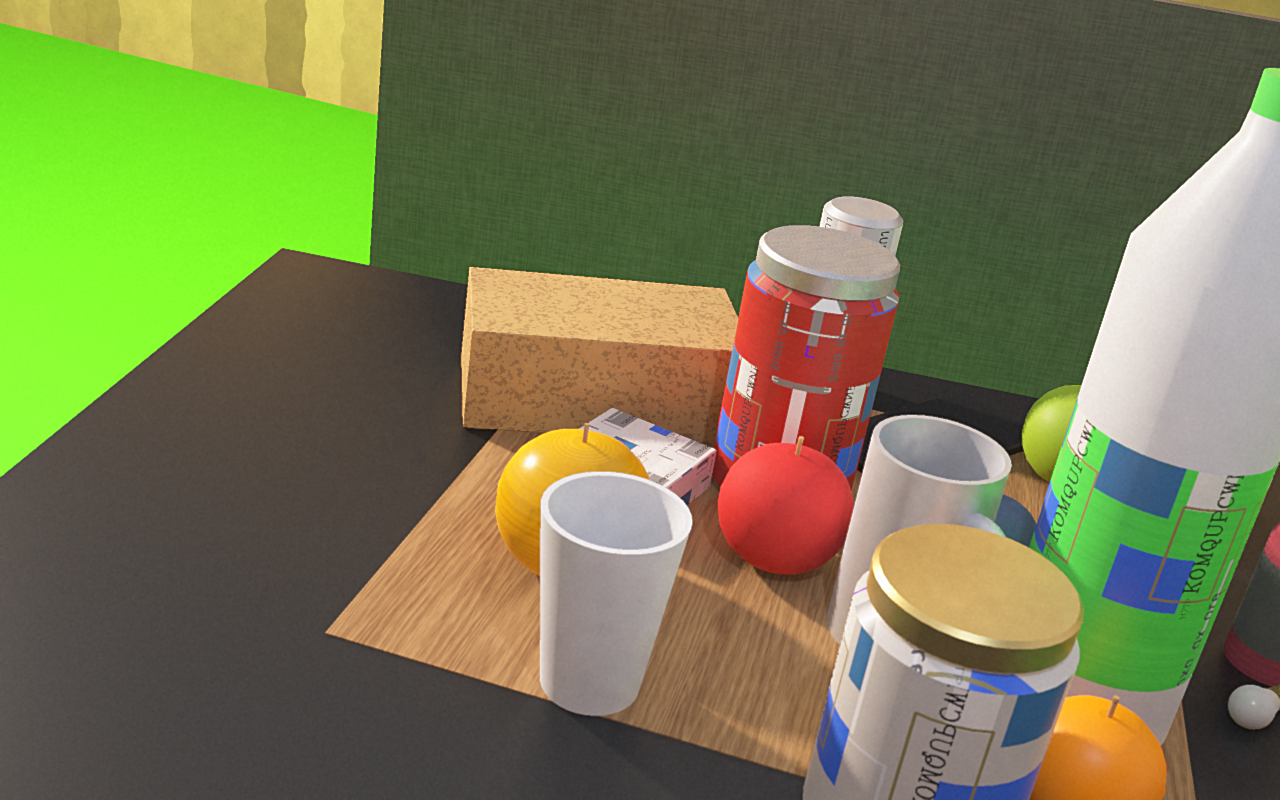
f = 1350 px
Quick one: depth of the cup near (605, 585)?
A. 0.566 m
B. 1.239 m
A
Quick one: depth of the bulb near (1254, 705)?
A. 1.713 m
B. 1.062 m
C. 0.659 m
C
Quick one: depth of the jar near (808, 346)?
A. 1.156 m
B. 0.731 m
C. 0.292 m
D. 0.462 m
B
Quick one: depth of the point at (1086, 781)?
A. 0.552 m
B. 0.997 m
A
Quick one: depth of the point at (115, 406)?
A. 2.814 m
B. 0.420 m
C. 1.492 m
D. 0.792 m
D
